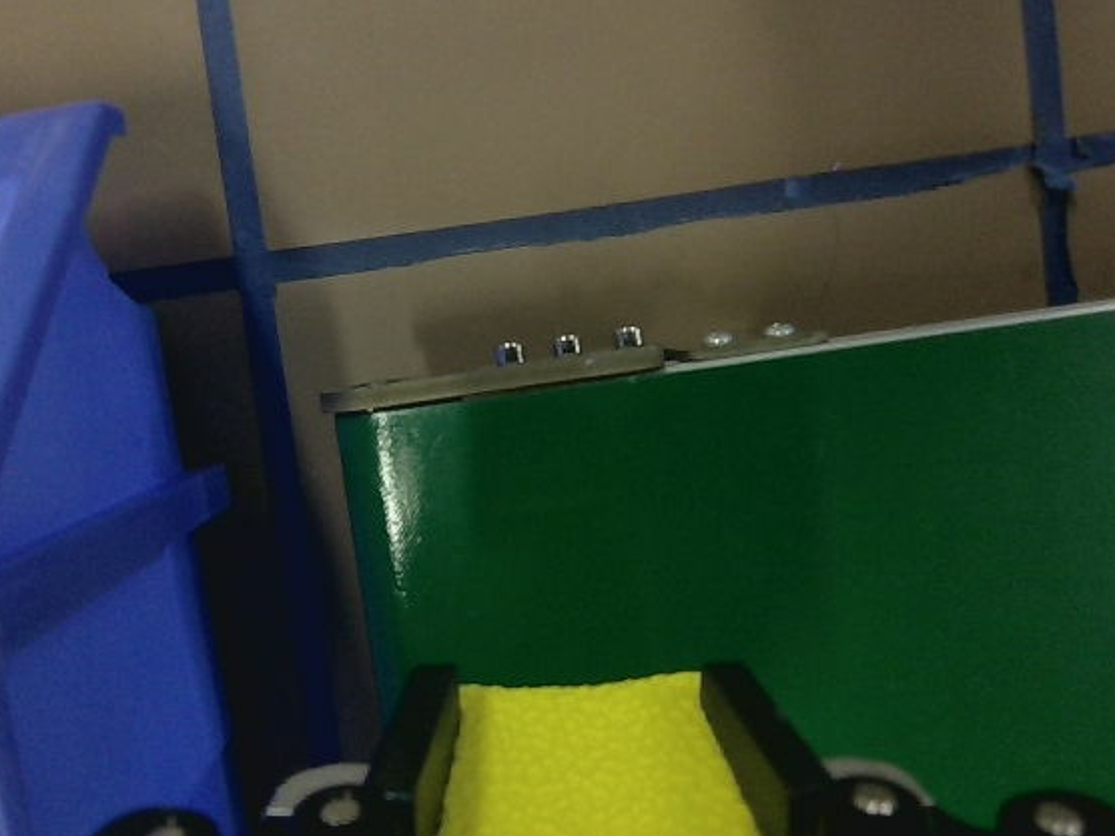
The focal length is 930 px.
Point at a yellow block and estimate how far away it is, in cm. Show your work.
Position in the image: (568, 774)
Edge pixels: (454, 768), (728, 768)
Span in pixels = 728 - 454 = 274 px
Actual span ~ 4.1 cm
Depth = focal length * actual span / span in pixels = 930 * 4.1 / 274 = 13.9 cm
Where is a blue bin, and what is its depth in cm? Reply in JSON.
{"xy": [47, 594], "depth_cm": 17.8}
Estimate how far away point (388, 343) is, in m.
0.285
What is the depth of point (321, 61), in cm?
28.0
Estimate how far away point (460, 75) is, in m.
0.279
